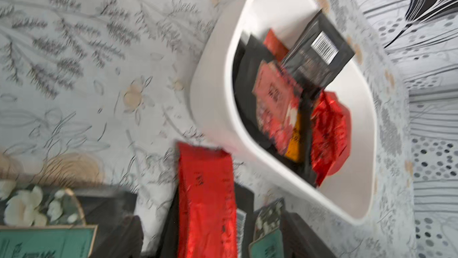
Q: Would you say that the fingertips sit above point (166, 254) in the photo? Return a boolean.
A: True.
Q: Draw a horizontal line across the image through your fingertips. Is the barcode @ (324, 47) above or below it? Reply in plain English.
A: The barcode @ (324, 47) appears above the fingertips in the image.
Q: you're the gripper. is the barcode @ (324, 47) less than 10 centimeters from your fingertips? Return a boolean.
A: False
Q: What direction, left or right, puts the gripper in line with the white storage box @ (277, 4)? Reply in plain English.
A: Right, I think.
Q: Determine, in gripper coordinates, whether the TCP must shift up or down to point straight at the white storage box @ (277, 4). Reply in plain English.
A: The gripper should go up.
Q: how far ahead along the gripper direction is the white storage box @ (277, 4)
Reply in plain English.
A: Close to 18.3 centimeters.
